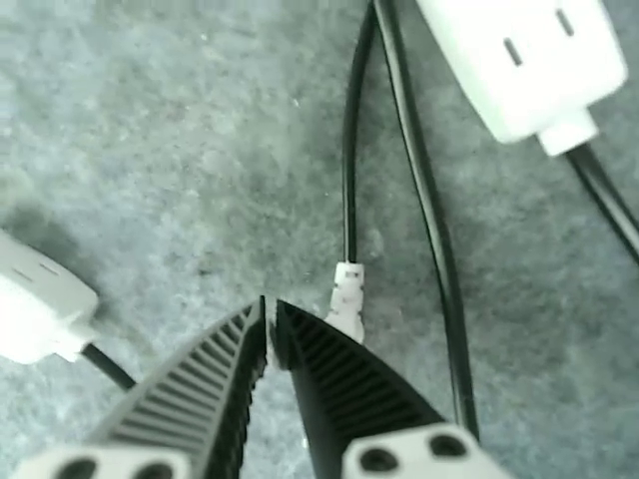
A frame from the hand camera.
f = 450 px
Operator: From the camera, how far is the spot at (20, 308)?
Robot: Depth: 12.8cm.
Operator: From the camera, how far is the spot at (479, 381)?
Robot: Depth: 13.3cm.
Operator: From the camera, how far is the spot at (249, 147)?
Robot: Depth: 13.5cm.
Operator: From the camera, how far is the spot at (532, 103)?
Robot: Depth: 10.3cm.
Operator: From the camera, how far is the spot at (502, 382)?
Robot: Depth: 13.2cm.
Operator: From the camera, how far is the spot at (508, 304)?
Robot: Depth: 12.9cm.
